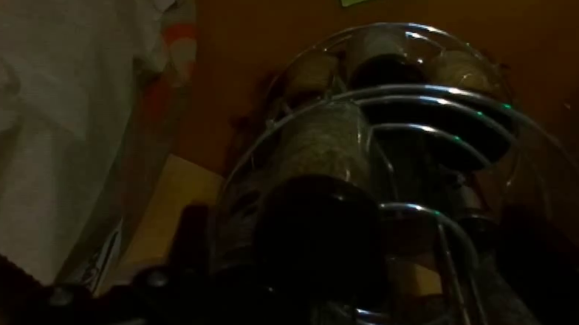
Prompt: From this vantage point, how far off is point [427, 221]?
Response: 9.6in.

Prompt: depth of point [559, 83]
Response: 15.2in.

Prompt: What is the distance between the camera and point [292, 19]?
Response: 14.9in.

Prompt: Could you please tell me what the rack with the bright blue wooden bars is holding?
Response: The rack has shiny metal wire bars rather than blue wooden ones, and it holds jars that look like spice jars.

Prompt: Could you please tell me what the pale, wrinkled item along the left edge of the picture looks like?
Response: A pale plastic bag or cloth

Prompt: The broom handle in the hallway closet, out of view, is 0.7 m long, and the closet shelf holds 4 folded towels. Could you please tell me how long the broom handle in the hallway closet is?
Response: The broom handle is 0.7 m long.

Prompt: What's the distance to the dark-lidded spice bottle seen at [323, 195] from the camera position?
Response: 7.1in.

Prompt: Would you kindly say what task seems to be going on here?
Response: It looks like a jar is being taken from or placed into a rack.

